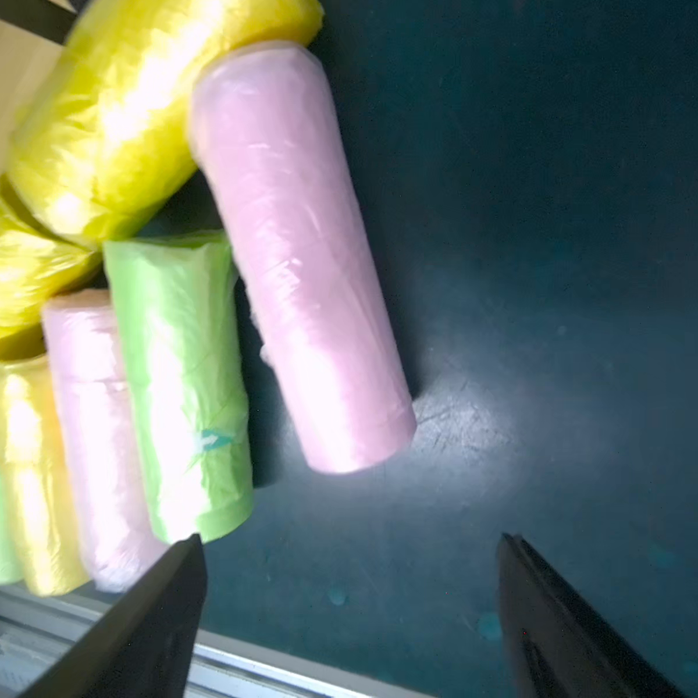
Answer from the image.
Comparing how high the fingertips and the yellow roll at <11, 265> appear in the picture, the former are lower.
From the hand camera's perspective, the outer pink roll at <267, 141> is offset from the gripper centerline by 85 mm up.
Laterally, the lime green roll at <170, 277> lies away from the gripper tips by 72 mm to the left.
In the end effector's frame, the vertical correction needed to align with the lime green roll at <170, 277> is 37 mm up.
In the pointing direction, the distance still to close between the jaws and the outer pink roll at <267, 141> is 84 mm.
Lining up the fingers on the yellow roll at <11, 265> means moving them 150 mm to the left and 38 mm up.
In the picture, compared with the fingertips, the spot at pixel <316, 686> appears lower.
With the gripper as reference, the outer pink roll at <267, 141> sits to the left.
